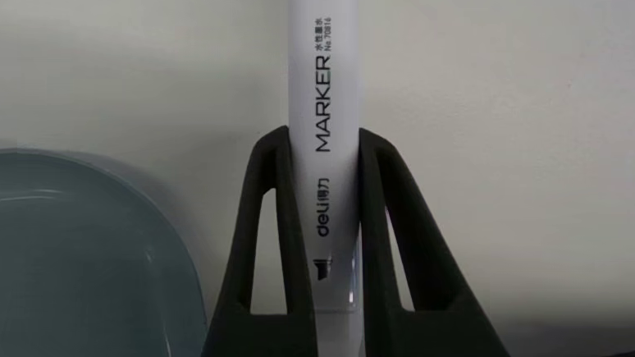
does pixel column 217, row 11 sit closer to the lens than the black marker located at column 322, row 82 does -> No
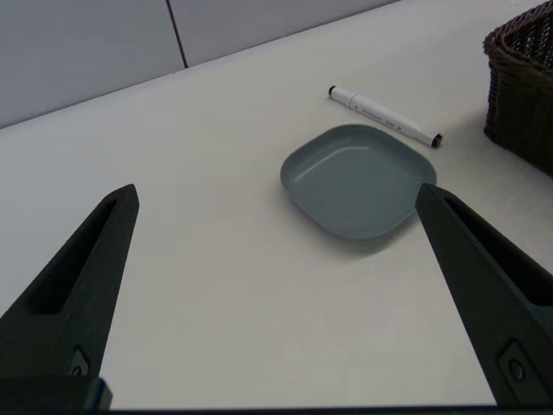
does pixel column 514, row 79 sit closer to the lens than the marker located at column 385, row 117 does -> Yes
